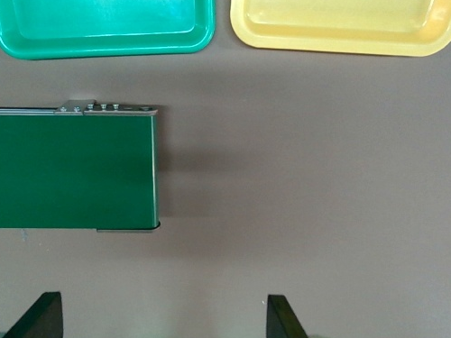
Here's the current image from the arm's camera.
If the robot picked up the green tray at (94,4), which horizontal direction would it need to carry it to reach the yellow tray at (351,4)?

right

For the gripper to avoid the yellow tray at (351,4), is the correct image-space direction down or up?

down

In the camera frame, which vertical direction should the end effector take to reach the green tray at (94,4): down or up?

up

